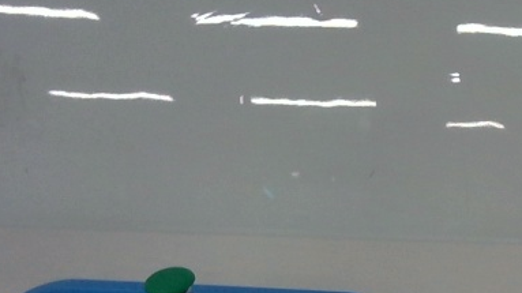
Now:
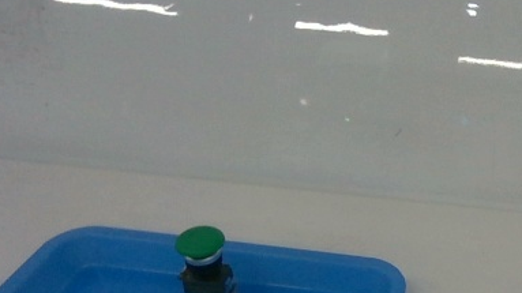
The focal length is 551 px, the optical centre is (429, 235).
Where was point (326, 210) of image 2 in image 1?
[303, 254]
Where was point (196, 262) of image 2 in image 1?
out of view
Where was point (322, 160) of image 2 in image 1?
[298, 206]
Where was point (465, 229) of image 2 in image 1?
[443, 263]
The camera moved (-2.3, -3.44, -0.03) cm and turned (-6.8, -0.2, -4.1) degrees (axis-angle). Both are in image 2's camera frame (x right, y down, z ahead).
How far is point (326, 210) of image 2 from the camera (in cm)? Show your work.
Match in image 1: (303, 254)
Lens distortion: small
With the camera's turn undone = (303, 254) rotated by (6.8, 0.2, 4.1) degrees = (306, 180)
Disparity in y = 180 - 210 = -30 px
Pixels from centre = 180 - 235 = -55 px
Depth = (focal length · move down - pixels from centre · move ahead) / disparity = (551 · (-3.44) - (-55) · (-0.03)) / (-30) = (-1895.44 - 1.65) / (-30) = -1897.09 / (-30) = 63.2 cm
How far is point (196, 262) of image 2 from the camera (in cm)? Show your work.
Match in image 1: out of view, so can't triangulate
Estimated depth ≈ 43.6 cm
